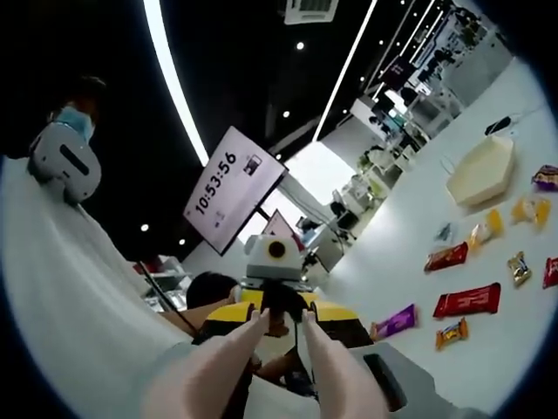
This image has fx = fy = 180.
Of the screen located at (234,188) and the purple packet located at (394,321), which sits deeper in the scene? screen
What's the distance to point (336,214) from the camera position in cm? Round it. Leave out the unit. 259
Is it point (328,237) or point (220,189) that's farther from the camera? point (328,237)
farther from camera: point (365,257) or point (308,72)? point (308,72)
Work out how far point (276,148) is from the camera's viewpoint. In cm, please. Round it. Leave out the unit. 449
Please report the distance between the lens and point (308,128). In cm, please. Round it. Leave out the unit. 473
